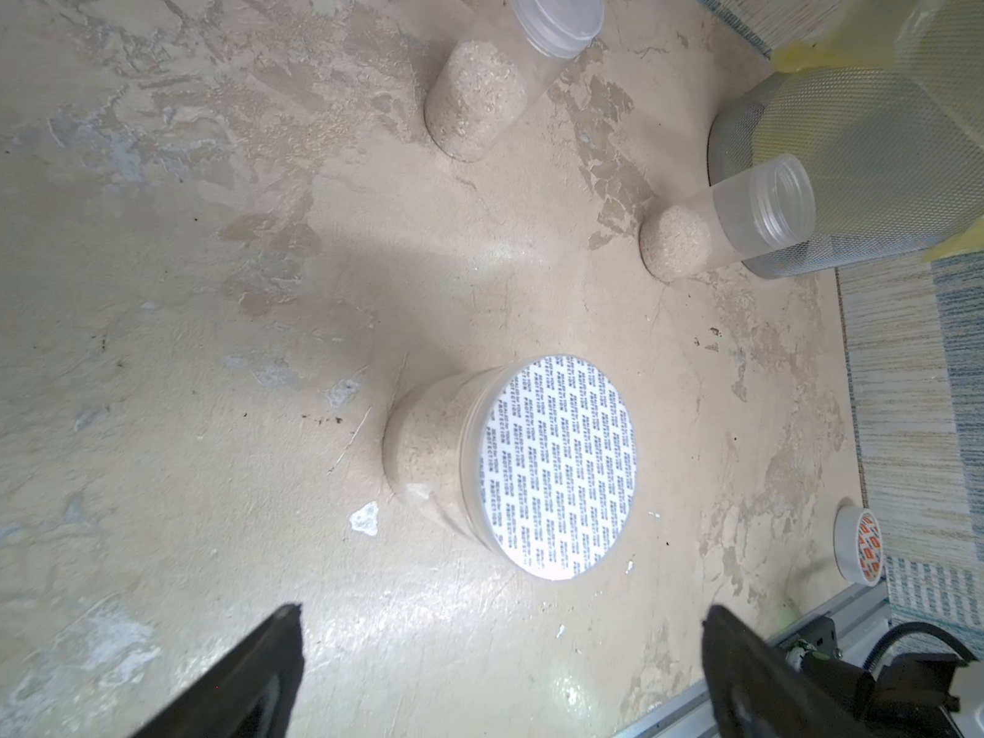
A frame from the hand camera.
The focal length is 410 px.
The end effector points straight at the small jar at (526, 37) after shifting 0.9 centimetres right and 12.8 centimetres up.
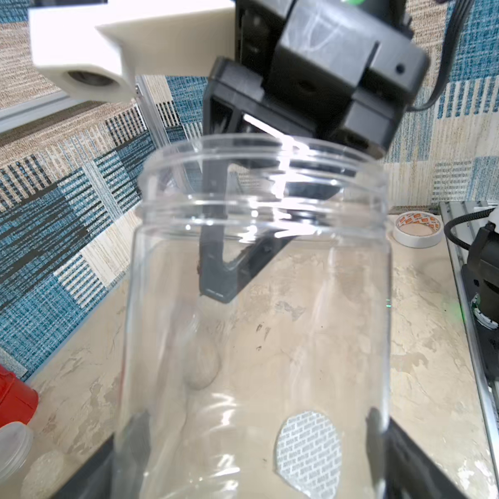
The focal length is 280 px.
The end effector points straight at the jar at (255, 376) after shifting 0.2 centimetres left and 3.6 centimetres up.
